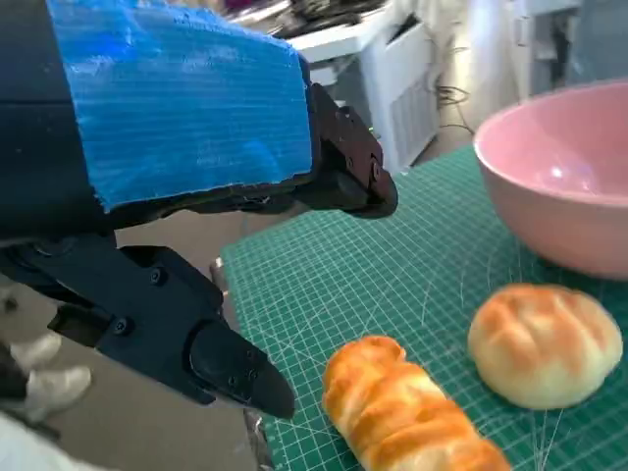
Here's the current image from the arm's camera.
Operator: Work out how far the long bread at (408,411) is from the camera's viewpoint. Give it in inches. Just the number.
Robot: 7
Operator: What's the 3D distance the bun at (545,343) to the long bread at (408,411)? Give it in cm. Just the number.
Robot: 9
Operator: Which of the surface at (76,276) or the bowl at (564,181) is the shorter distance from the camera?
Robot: surface at (76,276)
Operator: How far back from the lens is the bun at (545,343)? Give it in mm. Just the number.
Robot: 207
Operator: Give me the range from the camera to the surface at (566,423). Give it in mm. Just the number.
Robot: 212
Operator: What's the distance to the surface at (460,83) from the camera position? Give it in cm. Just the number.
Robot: 297
